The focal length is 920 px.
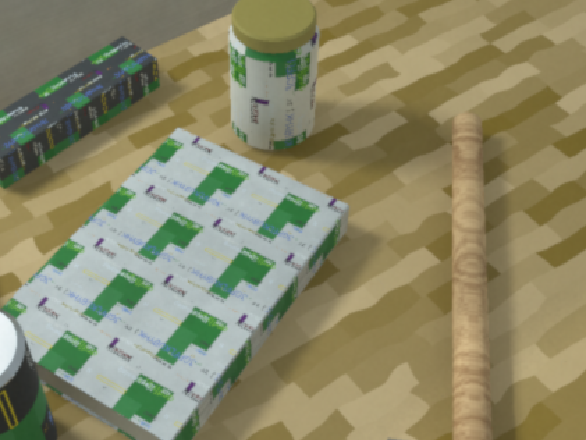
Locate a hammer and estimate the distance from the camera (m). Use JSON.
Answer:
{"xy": [472, 364], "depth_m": 0.635}

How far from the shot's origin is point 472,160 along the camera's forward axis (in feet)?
2.491

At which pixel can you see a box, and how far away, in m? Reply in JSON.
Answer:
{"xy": [61, 112], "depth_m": 0.772}

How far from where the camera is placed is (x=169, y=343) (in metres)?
0.631

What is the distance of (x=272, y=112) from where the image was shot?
0.755 metres

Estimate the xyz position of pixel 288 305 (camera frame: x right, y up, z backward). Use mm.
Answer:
(-3, -63, -686)

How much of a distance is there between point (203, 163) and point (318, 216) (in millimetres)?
106

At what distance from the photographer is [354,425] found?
63.0 centimetres

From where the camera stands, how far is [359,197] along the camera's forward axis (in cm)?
76.5

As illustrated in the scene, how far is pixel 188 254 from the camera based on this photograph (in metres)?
0.682

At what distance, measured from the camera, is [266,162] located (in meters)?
0.788

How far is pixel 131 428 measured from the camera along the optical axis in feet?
1.993

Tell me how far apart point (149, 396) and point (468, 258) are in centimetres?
25.6

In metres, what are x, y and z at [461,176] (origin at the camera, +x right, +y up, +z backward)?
(0.135, 0.035, -0.751)

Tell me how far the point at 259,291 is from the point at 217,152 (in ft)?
0.472
